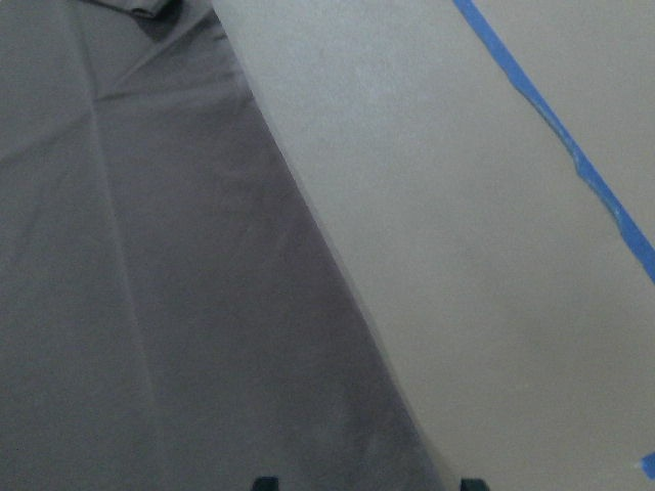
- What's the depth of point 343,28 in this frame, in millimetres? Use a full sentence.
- The z-distance from the camera to point 343,28 is 316mm.
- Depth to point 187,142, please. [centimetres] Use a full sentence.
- Looking through the camera, point 187,142 is about 31.2cm away.
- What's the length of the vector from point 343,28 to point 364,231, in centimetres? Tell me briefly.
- Straight-line distance, point 343,28 to point 364,231: 14.3cm.
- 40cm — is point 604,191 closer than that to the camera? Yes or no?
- Yes
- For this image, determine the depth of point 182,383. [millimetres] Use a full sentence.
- In camera coordinates, point 182,383 has a depth of 271mm.
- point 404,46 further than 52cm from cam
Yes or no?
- No
